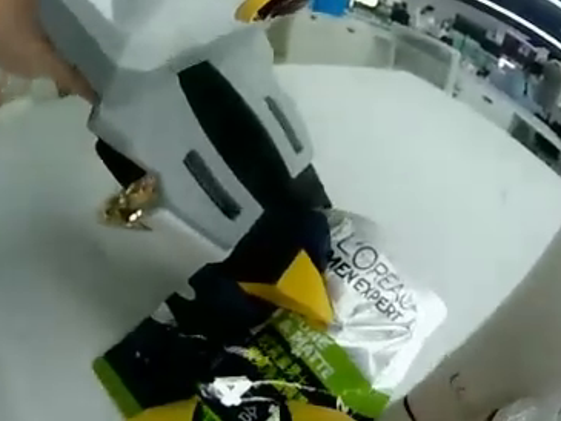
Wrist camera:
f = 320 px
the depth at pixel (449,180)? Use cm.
36.3 centimeters.
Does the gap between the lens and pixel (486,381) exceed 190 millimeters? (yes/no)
No.
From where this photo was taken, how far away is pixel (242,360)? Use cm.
13.6 centimeters.
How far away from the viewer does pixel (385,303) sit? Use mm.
151 millimeters.
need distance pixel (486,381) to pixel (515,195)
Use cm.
46.3 centimeters.
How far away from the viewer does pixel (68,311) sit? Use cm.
13.8 centimeters.
